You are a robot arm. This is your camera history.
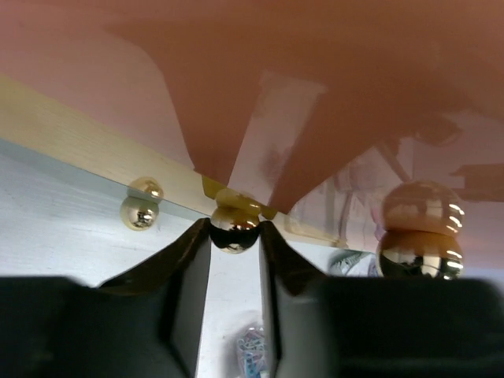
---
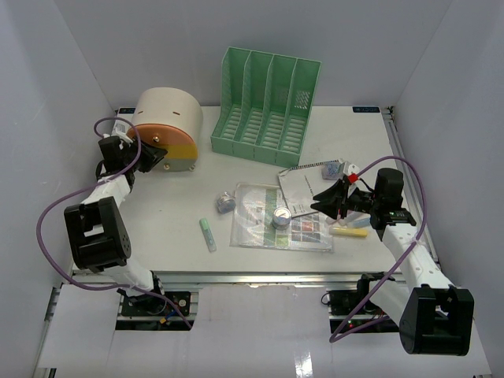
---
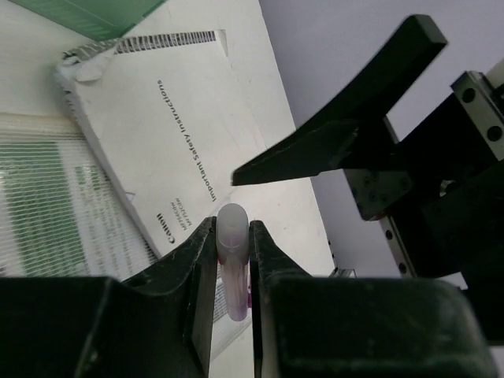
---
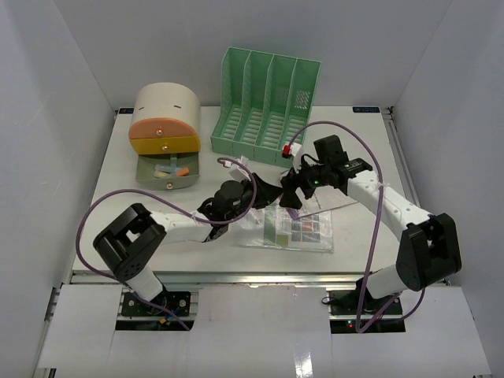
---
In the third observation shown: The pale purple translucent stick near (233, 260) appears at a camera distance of 12.2 cm.
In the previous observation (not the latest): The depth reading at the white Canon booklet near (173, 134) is 30.0 cm.
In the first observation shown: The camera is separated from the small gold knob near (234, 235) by 13.9 cm.
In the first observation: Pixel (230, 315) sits 33.5 cm from the camera.
